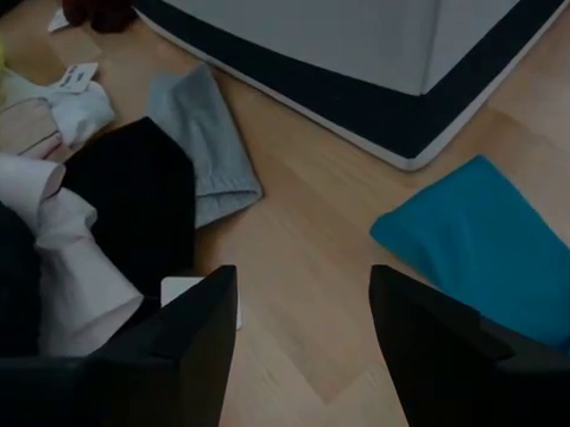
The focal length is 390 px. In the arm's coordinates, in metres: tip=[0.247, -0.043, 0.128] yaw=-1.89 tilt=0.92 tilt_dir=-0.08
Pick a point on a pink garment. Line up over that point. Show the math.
Pink garment: pixel (90, 297)
Where the gripper would land: (350, 358)
Gap right in the picture ≈ -0.145 m
Gap up in the picture ≈ 0.033 m
Picture right, in the arm's axes = (cos(yaw), sin(yaw)) = (cos(-1.89), sin(-1.89)) = (-0.314, -0.949)
Picture up, in the arm's axes = (-sin(yaw), cos(yaw)) = (0.949, -0.314)
Move = gap right · picture right + gap up · picture up = -0.145 · (-0.314, -0.949) + 0.033 · (0.949, -0.314) = (0.077, 0.127) m
Goal = tip + move = (0.247, -0.043) + (0.077, 0.127) = (0.324, 0.084) m
Distance to move = √(0.077² + 0.127²) = 0.149 m
Lined up before moving (within 0.02 m)? 0.149 ≥ 0.02, so no
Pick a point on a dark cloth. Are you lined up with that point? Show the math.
Dark cloth: pixel (130, 173)
Where the gripper would land: (350, 358)
Gap right in the picture ≈ -0.135 m
Gap up in the picture ≈ 0.122 m
Picture right, in the arm's axes = (cos(yaw), sin(yaw)) = (cos(-1.89), sin(-1.89)) = (-0.314, -0.949)
Picture up, in the arm's axes = (-sin(yaw), cos(yaw)) = (0.949, -0.314)
Move = gap right · picture right + gap up · picture up = -0.135 · (-0.314, -0.949) + 0.122 · (0.949, -0.314) = (0.158, 0.090) m
Goal = tip + move = (0.247, -0.043) + (0.158, 0.090) = (0.405, 0.047) m
Distance to move = √(0.158² + 0.090²) = 0.182 m
Lined up (within 0.02 m)? 0.182 ≥ 0.02, so no
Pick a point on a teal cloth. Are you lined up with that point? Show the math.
Teal cloth: pixel (468, 233)
Where the gripper would land: (350, 358)
Gap right in the picture ≈ 0.073 m
Gap up in the picture ≈ 0.058 m
Picture right, in the arm's axes = (cos(yaw), sin(yaw)) = (cos(-1.89), sin(-1.89)) = (-0.314, -0.949)
Picture up, in the arm's axes = (-sin(yaw), cos(yaw)) = (0.949, -0.314)
Move = gap right · picture right + gap up · picture up = 0.073 · (-0.314, -0.949) + 0.058 · (0.949, -0.314) = (0.032, -0.087) m
Goal = tip + move = (0.247, -0.043) + (0.032, -0.087) = (0.279, -0.130) m
Distance to move = √(0.032² + (-0.087)²) = 0.093 m
Lined up (within 0.02 m)? 0.093 ≥ 0.02, so no
